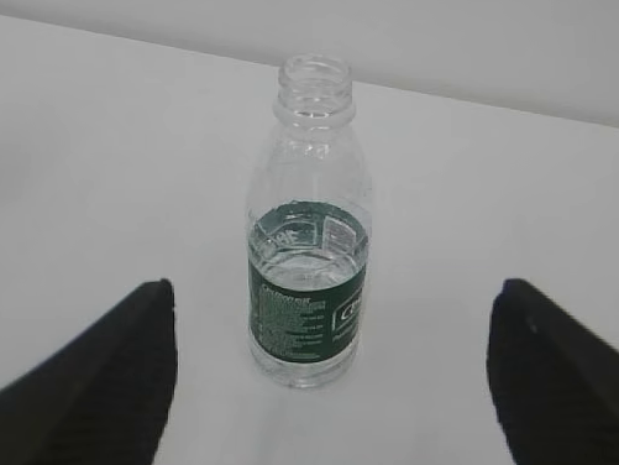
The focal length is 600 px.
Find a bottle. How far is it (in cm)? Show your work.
Pixel: (309, 285)
Edges: (247, 221), (371, 221)
Size in the image = 371 - 247 = 124 px
Physical size ≈ 5.7 cm
Depth = focal length × physical size / size in the image = 600 × 5.7 / 124 = 27.6 cm
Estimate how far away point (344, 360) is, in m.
0.321
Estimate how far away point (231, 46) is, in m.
0.611
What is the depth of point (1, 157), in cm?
45.1
